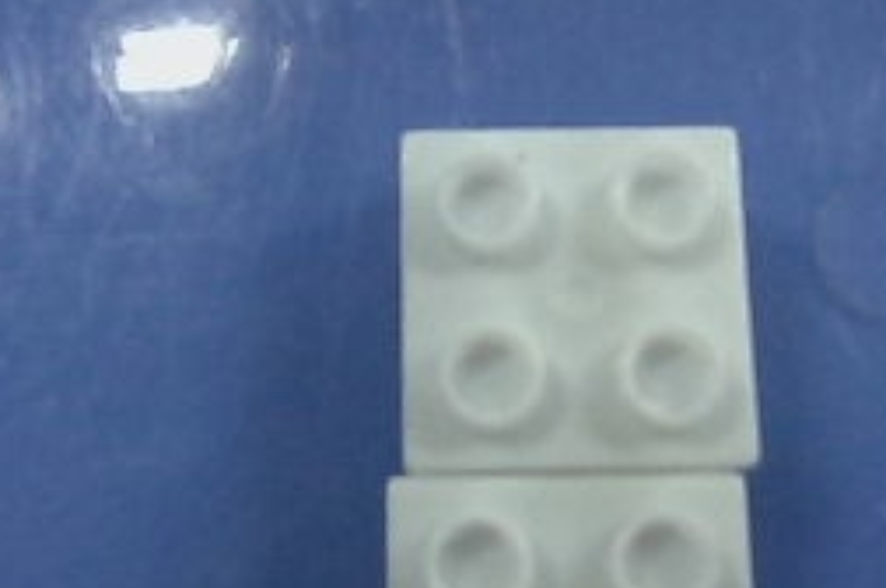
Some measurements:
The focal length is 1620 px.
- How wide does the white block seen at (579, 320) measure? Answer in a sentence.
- A grasp on the white block seen at (579, 320) requires a jaw opening of about 31 mm.
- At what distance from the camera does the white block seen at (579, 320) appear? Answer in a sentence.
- The depth of the white block seen at (579, 320) is 146 mm.
